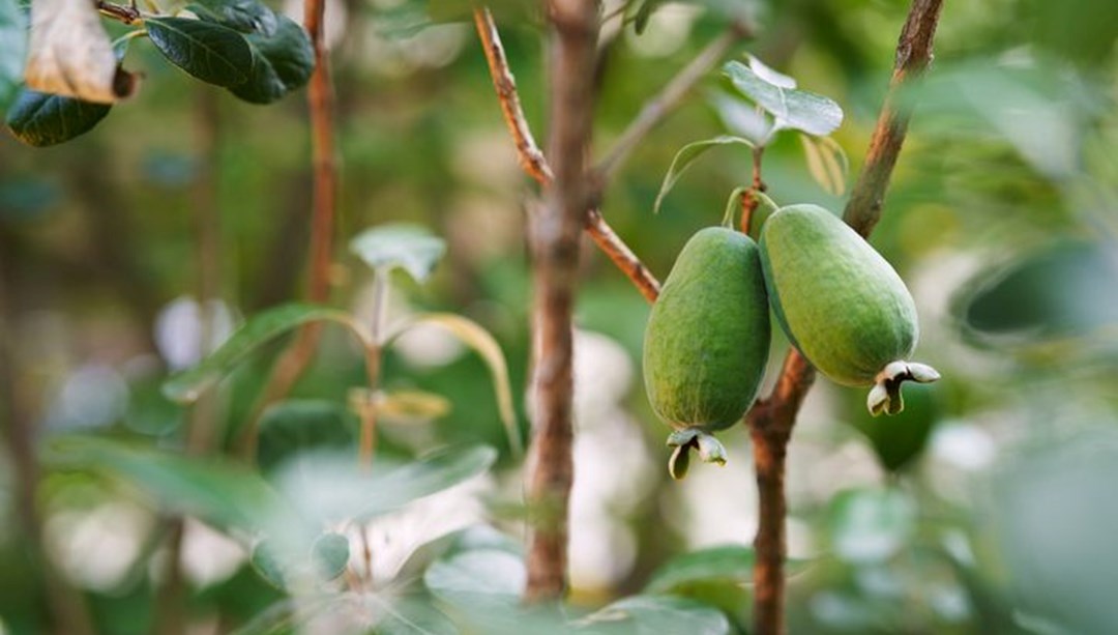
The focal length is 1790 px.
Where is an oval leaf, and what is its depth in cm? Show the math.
Location: (374, 489)
Edge pixels: (282, 491), (492, 464)
Size in pixels = sqrt((492 - 282)^2 + (491 - 464)^2) = 212 px
True size: about 5.4 cm
Depth = focal length * true size / size in pixels = 1790 * 5.4 / 212 = 45.6 cm
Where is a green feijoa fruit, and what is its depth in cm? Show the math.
Location: (707, 339)
Edge pixels: (678, 475), (723, 227)
Size in pixels = sqrt((723 - 678)^2 + (475 - 227)^2) = 252 px
True size: about 5.4 cm
Depth = focal length * true size / size in pixels = 1790 * 5.4 / 252 = 38.4 cm
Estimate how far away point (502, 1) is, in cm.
43.4
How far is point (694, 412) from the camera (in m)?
0.379
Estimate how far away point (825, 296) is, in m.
0.375
